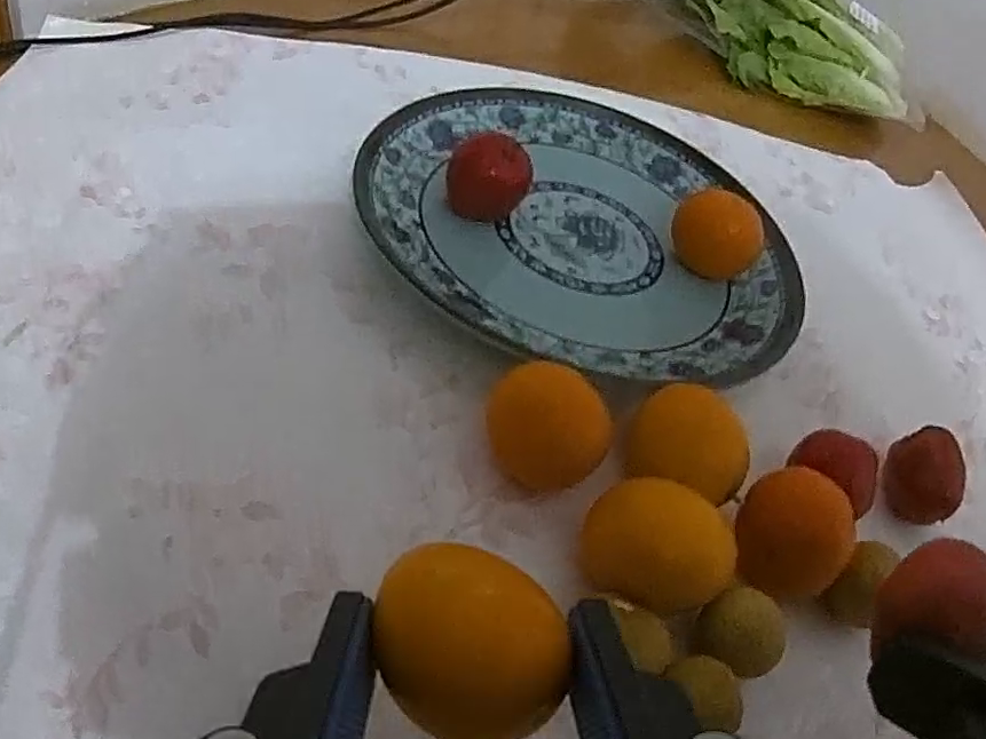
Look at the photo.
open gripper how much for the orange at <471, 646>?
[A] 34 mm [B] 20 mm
[A]
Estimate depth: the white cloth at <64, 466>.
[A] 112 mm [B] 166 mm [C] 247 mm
[B]
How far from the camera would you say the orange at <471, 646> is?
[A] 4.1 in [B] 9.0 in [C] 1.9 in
[A]
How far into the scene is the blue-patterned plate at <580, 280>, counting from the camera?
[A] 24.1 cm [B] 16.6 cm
[A]
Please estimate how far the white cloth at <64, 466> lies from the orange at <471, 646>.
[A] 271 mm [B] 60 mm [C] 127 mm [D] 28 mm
[C]
